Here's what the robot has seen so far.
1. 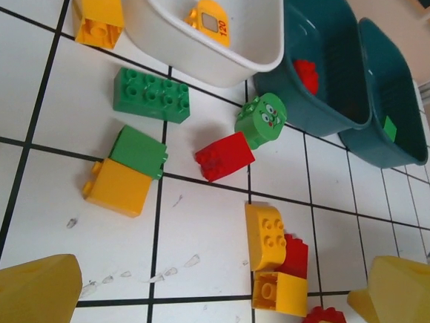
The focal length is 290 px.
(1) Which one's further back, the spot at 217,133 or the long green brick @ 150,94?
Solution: The spot at 217,133.
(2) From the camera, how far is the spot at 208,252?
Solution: 10.1 in.
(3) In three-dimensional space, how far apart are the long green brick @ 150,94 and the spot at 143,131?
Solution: 1.3 in.
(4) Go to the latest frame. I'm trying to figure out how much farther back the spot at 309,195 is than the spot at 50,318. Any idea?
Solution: 11.0 in.
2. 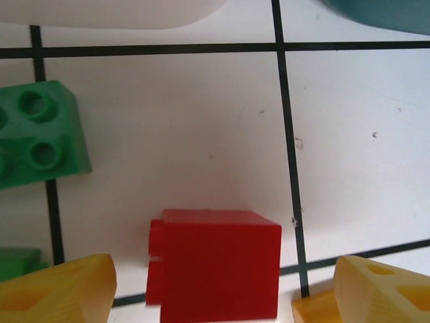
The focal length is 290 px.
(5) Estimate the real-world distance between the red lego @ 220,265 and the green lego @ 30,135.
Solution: 2.9 in.
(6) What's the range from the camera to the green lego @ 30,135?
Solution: 3.7 in.
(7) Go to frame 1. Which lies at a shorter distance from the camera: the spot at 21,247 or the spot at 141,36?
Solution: The spot at 21,247.
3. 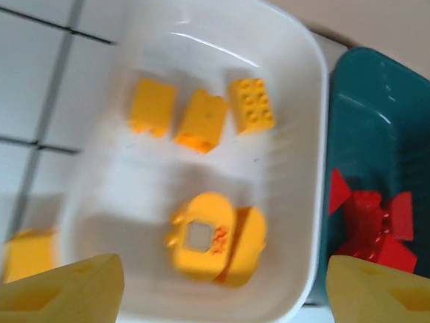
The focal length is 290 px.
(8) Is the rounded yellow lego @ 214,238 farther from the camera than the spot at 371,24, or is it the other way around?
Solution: The spot at 371,24.
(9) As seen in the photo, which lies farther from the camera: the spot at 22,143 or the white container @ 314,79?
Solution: The white container @ 314,79.
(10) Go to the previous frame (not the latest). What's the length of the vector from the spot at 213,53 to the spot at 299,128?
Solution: 2.0 in.
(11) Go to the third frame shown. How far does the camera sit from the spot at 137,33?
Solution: 9.9 in.
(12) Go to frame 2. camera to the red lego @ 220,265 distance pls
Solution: 3.6 in.
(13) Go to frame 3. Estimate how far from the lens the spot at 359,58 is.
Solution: 10.8 in.
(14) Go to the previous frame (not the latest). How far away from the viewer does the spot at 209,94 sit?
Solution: 4.9 in.
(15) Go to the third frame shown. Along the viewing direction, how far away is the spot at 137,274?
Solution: 8.6 in.
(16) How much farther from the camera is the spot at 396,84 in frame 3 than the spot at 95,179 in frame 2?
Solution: 7.4 in.
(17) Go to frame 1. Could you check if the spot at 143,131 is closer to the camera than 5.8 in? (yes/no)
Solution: No.
